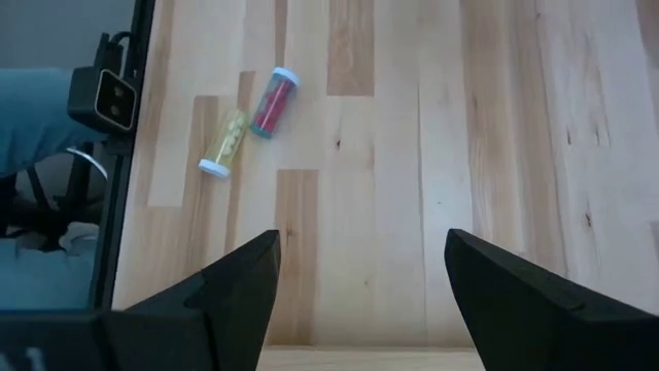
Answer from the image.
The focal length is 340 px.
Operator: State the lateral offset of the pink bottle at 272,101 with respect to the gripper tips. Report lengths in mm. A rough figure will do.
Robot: left: 68 millimetres
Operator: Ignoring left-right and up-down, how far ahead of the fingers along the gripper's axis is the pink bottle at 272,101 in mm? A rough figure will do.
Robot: 221 millimetres
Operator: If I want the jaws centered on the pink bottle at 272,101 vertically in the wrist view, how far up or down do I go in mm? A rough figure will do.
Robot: up: 22 millimetres
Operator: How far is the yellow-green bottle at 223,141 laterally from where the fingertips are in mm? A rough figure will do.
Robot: left: 110 millimetres
